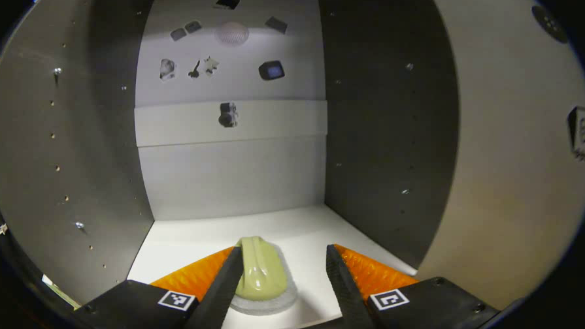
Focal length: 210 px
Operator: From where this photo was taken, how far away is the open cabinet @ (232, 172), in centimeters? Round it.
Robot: 36 centimeters
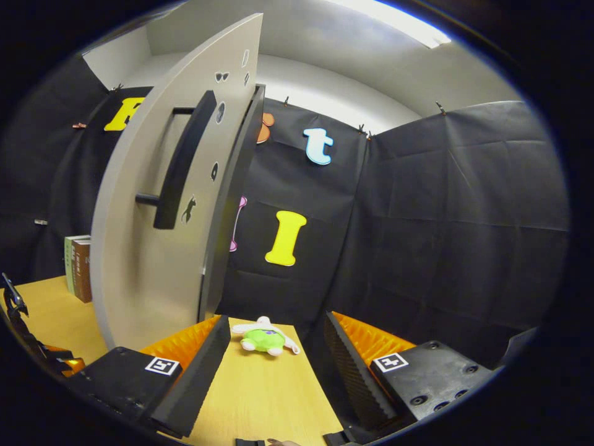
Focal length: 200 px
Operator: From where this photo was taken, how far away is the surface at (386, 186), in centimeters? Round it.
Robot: 92 centimeters
